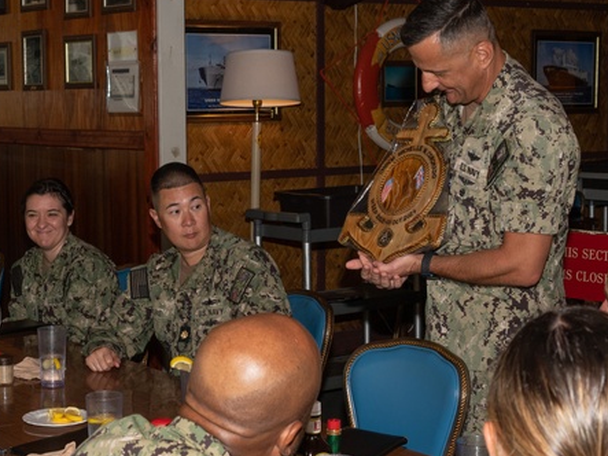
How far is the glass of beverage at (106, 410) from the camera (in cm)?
306.7
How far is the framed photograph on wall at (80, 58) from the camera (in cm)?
721.5
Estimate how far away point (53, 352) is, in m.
3.60
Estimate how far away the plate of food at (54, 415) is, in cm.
317.4
